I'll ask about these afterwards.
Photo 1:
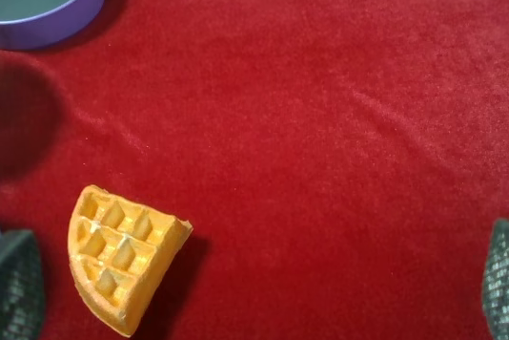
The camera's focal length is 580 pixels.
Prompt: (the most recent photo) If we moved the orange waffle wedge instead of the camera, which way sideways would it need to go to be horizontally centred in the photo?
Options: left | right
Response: right

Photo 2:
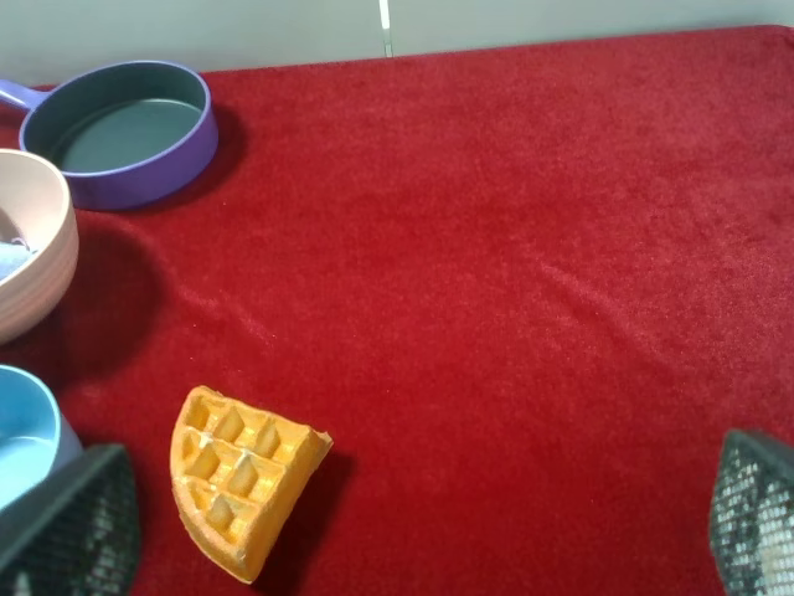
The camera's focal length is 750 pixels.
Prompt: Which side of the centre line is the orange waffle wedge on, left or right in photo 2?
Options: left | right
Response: left

